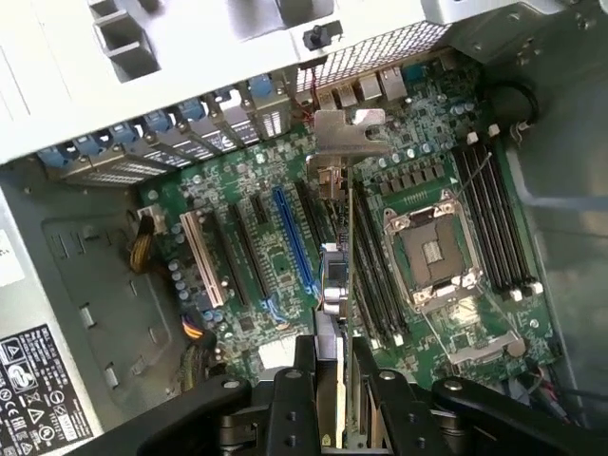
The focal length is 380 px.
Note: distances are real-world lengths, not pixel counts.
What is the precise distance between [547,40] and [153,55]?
304mm

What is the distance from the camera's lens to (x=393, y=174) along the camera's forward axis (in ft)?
1.093

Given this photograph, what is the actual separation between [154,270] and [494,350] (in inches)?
11.19

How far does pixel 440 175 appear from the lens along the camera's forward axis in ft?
1.078

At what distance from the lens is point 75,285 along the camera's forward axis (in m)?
0.214

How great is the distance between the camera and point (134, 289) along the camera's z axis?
0.913 feet

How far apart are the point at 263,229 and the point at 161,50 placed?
0.605 feet

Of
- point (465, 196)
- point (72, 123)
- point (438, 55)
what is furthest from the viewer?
point (465, 196)

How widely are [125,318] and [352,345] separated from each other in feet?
0.601

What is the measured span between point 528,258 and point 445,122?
0.489ft

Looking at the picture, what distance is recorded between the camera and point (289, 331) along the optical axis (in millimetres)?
340

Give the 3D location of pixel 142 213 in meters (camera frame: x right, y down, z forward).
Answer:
(-0.134, -0.016, 0.309)

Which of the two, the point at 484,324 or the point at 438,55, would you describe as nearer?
the point at 438,55

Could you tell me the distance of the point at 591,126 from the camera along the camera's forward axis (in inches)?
9.48

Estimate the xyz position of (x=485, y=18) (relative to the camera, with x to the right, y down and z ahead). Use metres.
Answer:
(0.113, -0.132, 0.229)

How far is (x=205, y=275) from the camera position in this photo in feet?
1.055

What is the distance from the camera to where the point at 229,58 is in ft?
0.576

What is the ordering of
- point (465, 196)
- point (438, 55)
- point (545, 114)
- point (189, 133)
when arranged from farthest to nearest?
point (465, 196) → point (438, 55) → point (545, 114) → point (189, 133)

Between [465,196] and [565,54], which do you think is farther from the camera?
[465,196]

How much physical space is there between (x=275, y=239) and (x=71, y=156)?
17.1 centimetres

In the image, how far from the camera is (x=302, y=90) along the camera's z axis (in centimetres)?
27.5

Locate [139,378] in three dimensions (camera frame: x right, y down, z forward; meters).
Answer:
(-0.108, 0.097, 0.245)
